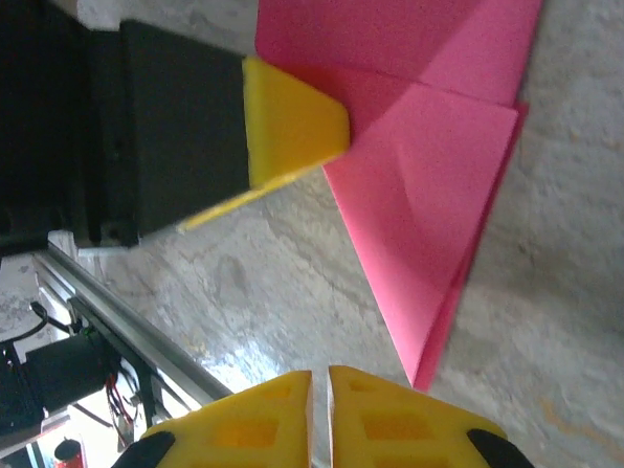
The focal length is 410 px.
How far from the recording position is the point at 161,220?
11.1 centimetres

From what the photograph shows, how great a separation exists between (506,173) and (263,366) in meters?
0.155

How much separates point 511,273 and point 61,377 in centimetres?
40.4

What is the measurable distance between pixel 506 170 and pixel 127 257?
292 mm

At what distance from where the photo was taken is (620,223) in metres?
0.088

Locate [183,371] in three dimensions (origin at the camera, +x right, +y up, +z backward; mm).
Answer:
(-91, -98, -292)

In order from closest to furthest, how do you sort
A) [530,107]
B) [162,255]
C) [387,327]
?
[530,107], [387,327], [162,255]

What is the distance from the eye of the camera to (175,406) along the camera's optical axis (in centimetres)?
32.2

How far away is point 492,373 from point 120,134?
0.416ft

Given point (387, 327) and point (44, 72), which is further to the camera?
point (387, 327)

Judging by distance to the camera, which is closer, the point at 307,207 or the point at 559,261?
the point at 559,261

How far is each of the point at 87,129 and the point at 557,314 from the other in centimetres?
13.7

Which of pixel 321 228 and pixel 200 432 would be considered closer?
pixel 200 432

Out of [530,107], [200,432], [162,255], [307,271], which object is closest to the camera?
[200,432]

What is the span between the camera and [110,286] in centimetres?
37.0

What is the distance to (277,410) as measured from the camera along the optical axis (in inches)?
2.81

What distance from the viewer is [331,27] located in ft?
0.429

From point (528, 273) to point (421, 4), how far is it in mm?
77

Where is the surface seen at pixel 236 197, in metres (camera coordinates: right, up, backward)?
(-0.021, 0.010, -0.111)

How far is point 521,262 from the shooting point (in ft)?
0.345

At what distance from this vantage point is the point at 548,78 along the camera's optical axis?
9.2cm

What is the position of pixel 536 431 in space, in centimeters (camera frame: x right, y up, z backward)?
(6.3, -5.5, -11.3)

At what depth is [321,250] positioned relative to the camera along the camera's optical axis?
15.9cm
